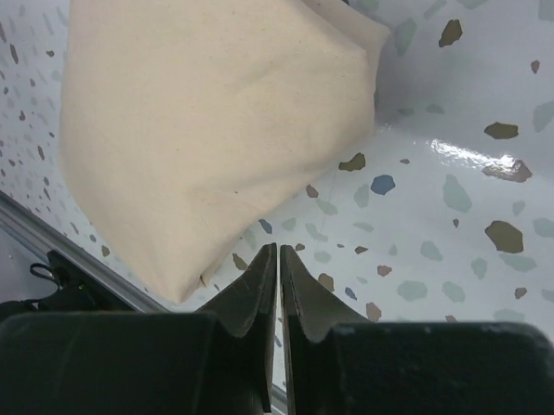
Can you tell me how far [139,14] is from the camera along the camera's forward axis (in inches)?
7.07

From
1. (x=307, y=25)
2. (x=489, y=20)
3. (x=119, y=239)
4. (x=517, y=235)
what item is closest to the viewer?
(x=307, y=25)

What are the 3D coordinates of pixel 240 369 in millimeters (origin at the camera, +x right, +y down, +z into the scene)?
(-5, 23, 51)

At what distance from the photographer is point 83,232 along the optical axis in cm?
49.5

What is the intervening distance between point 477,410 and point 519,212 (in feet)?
0.626

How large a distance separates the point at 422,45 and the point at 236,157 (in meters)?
0.107

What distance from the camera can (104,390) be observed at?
30 millimetres

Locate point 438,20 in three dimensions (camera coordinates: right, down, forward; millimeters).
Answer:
(76, -88, 169)

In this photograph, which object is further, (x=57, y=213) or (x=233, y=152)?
(x=57, y=213)

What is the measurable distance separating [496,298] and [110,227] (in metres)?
0.292

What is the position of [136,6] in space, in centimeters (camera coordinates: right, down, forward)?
(-6.9, -9.9, 17.9)

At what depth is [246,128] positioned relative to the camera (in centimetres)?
17.6

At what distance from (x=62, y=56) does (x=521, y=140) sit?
0.382 m

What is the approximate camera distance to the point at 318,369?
0.039 metres

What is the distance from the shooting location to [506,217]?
0.622 feet

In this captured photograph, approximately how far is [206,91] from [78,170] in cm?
17.7

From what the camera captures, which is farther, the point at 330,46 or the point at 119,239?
the point at 119,239

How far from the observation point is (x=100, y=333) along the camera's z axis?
3.3 cm

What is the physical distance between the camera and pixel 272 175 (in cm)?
18.8

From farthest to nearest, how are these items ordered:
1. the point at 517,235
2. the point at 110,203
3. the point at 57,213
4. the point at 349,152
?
1. the point at 57,213
2. the point at 110,203
3. the point at 349,152
4. the point at 517,235

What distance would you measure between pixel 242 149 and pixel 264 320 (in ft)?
0.396

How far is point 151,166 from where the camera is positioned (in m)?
0.223

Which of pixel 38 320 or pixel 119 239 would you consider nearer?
pixel 38 320
